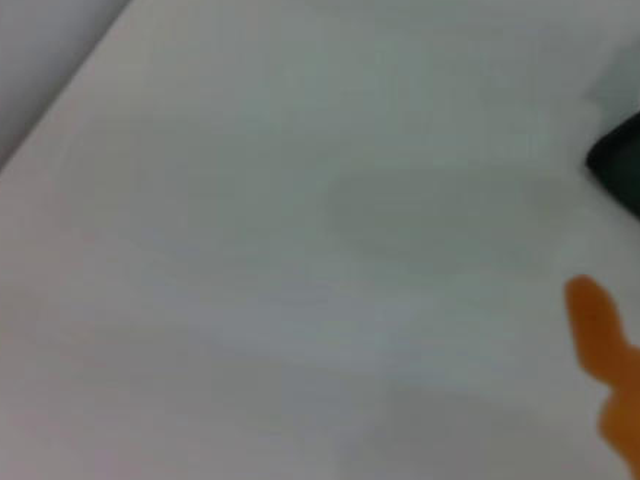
Tell me how far into the scene the spot at pixel [118, 369] sits, measured from the camera.
approx. 36.9 centimetres
Tell me how far into the scene the spot at pixel [544, 275] sits, measured from the camera.
approx. 36.9 centimetres
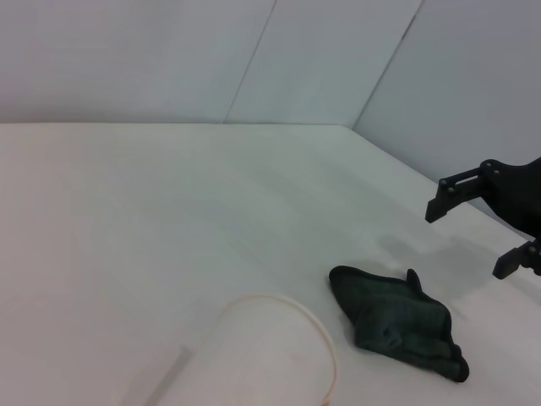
Tell me how far into the scene the spot at pixel [13, 143] sits, measured from the camera.
approx. 42.0 centimetres
Tell me how far into the scene the spot at pixel [191, 236] sits, measured from the camera.
approx. 41.6 centimetres
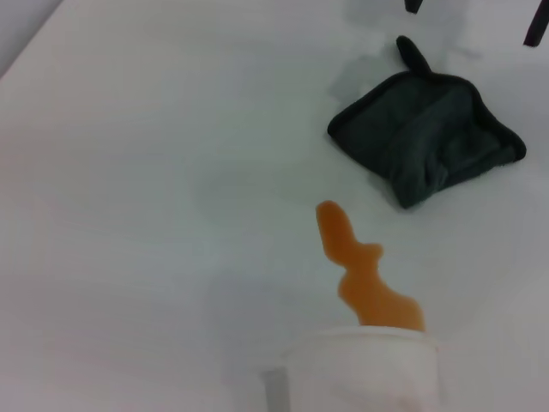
Tell me how far into the scene the spot at pixel [373, 186] sits, measured from the camera.
approx. 35.1 centimetres
Tell me how far into the scene the spot at pixel [452, 227] sits, measured from the camera.
approx. 32.9 centimetres
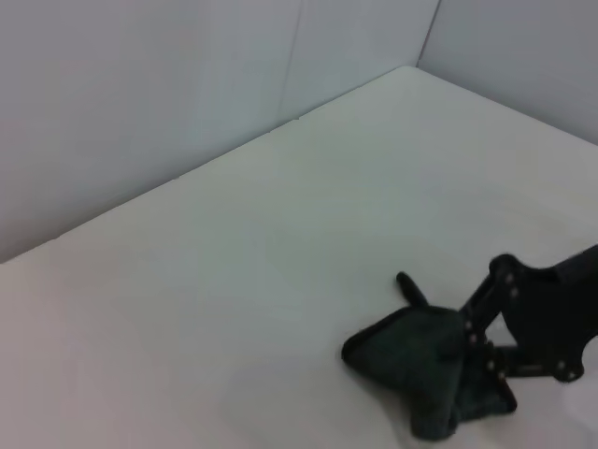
Tell me how far into the scene the spot at pixel [121, 254] sits, measured from the camera.
approx. 45.0 centimetres
Tell me how far into the scene the spot at pixel [184, 94] sits, measured from the camera.
approx. 50.2 centimetres
